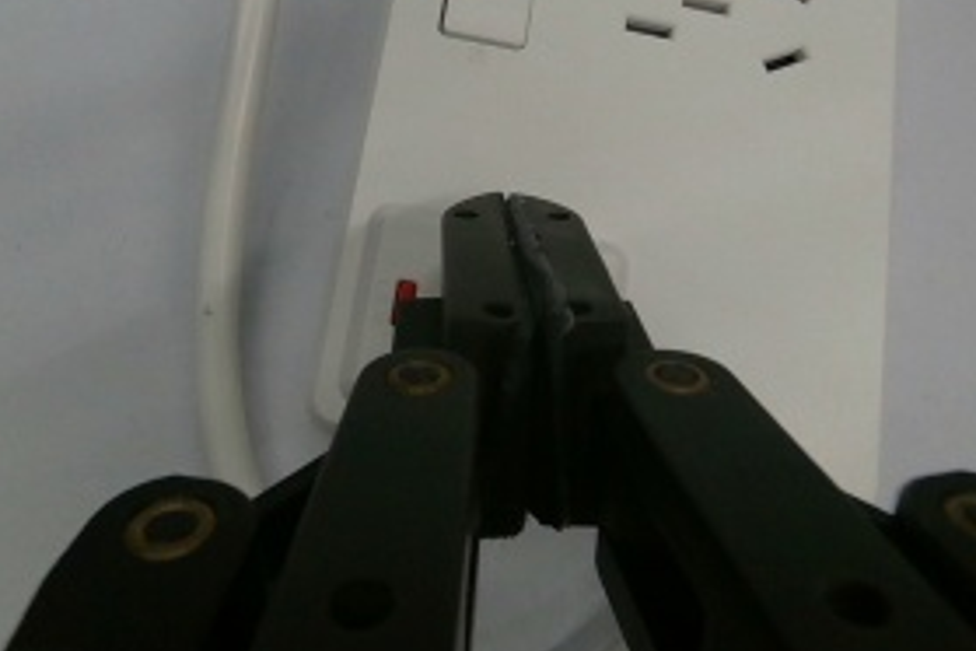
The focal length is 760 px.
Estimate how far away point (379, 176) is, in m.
0.114
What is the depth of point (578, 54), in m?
0.122
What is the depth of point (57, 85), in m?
0.137
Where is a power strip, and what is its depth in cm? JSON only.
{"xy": [694, 99], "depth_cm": 12.2}
